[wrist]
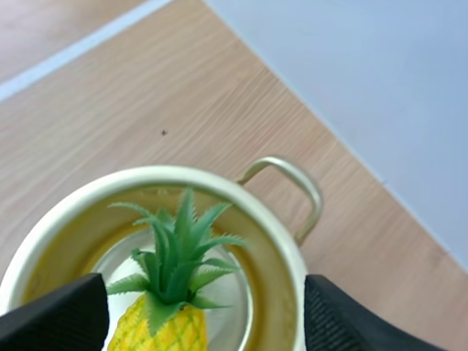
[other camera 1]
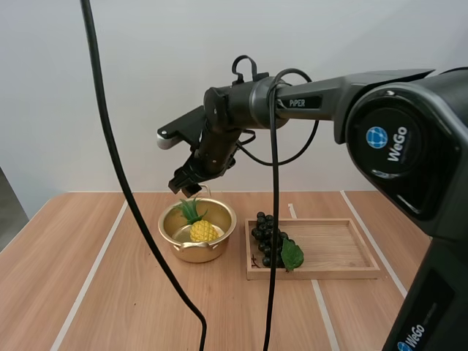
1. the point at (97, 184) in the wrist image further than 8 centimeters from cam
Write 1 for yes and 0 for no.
1
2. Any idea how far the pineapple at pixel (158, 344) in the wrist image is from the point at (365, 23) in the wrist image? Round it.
around 24 centimeters
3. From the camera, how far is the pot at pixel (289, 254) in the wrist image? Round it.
around 20 centimeters
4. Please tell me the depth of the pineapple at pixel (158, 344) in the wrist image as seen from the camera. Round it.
around 17 centimeters
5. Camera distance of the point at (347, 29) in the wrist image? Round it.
around 26 centimeters
